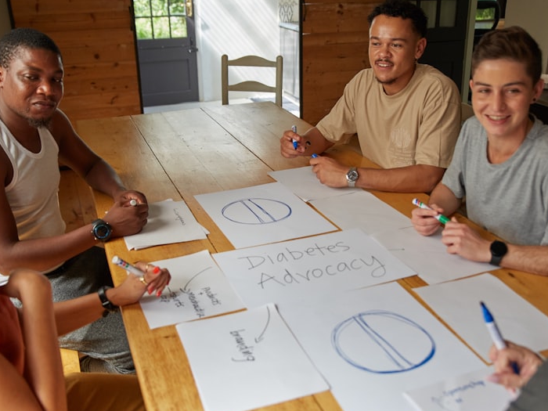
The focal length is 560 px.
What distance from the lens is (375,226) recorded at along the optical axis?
1.49 meters

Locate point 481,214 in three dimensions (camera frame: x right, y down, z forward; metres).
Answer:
(0.58, 0.03, 1.56)

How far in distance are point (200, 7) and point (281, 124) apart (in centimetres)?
421

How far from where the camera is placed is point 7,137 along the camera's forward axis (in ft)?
5.37

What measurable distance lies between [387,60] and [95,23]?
2967 millimetres

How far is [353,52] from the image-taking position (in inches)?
194

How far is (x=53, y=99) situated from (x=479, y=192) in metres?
1.27

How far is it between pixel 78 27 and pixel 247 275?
11.7 feet

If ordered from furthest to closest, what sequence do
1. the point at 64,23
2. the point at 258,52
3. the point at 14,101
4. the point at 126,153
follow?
the point at 258,52 → the point at 64,23 → the point at 126,153 → the point at 14,101

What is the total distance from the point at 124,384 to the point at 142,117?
169cm

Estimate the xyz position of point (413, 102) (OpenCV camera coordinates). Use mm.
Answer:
(496, -363, 1996)

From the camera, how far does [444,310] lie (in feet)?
3.57

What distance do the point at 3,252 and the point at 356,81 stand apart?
1415mm

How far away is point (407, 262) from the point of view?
1.29m

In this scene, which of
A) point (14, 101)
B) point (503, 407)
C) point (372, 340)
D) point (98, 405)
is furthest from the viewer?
point (14, 101)

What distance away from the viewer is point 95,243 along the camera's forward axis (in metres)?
1.56

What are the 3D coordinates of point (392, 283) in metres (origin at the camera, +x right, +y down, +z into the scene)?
(0.25, 0.17, 1.20)

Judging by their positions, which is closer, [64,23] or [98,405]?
[98,405]

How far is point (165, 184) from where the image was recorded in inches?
74.1

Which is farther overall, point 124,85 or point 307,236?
point 124,85

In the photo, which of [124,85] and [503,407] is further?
[124,85]

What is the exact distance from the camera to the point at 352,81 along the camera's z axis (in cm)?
227

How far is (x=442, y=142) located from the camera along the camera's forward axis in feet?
6.14
